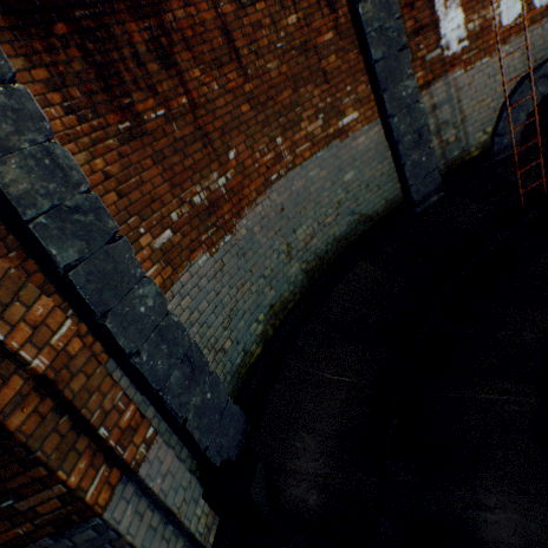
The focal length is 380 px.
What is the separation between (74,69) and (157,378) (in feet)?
8.67

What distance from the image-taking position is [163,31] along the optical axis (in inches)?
157

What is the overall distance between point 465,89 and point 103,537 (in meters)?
7.86

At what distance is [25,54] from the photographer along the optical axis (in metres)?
2.80

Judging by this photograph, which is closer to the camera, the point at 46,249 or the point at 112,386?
the point at 46,249

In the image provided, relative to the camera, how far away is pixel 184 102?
13.6ft

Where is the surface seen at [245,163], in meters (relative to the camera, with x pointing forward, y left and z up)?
(4.77, 0.38, 1.34)

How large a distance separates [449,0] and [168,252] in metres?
5.95

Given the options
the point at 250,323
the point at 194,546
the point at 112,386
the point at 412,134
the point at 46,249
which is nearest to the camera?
the point at 46,249

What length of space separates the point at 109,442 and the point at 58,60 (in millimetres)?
2975

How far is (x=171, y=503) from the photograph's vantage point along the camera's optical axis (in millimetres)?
2757

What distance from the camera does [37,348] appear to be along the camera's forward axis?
84.2 inches

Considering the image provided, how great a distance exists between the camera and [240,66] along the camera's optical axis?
4745 millimetres

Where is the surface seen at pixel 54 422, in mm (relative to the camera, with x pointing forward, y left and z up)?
(2263, 1420, -961)

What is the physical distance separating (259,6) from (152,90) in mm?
2080

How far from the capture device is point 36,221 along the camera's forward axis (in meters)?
2.34

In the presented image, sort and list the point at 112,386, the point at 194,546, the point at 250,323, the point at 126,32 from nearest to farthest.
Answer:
1. the point at 112,386
2. the point at 194,546
3. the point at 126,32
4. the point at 250,323

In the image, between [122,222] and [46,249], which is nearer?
[46,249]

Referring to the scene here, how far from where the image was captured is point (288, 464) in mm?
3604

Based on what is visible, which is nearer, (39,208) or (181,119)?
(39,208)

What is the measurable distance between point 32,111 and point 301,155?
3620 mm

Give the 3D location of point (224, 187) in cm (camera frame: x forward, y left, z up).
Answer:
(450, 60, 100)

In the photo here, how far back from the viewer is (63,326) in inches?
91.8
